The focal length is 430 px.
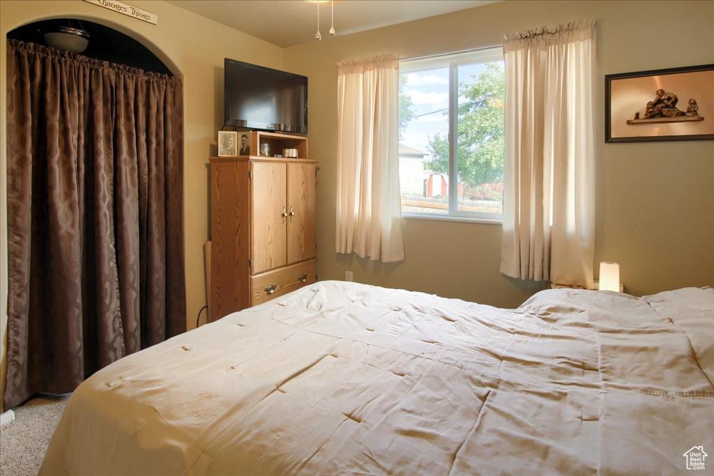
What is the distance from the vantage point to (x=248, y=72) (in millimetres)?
3365

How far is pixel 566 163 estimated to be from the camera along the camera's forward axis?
2.82 m

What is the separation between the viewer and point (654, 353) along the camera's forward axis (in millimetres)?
1402

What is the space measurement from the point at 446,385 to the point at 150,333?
2585 mm

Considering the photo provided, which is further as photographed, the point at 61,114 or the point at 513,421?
the point at 61,114

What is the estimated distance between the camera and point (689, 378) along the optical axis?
4.14 ft

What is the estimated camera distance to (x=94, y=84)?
2.75m

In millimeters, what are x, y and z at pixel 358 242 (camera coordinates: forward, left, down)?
(3719, -15, 36)

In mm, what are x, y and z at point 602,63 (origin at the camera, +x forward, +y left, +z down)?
(2727, -1546, -1100)

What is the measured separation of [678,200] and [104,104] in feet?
12.0

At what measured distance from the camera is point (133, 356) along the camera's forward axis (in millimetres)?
1505

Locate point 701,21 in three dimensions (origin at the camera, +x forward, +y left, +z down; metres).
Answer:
(2.47, -1.97, -1.24)

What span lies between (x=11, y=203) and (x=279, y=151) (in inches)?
79.2

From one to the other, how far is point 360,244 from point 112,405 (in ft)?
8.46

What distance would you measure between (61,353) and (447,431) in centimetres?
256

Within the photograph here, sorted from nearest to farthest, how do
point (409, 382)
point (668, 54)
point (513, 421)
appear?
point (513, 421) < point (409, 382) < point (668, 54)

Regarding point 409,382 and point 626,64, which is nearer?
point 409,382

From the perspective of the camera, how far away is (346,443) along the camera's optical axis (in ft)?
3.36

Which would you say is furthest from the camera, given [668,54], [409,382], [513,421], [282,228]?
[282,228]

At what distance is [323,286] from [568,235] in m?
1.67

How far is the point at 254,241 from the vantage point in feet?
10.6

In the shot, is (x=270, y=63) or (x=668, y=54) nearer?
(x=668, y=54)

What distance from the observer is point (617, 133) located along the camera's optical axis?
271 cm
